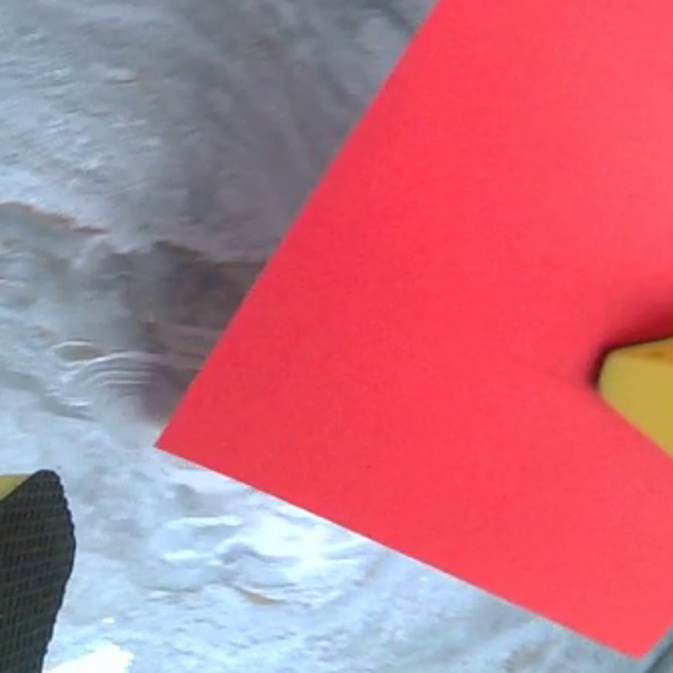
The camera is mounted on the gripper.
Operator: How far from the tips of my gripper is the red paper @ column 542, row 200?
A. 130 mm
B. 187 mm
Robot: A
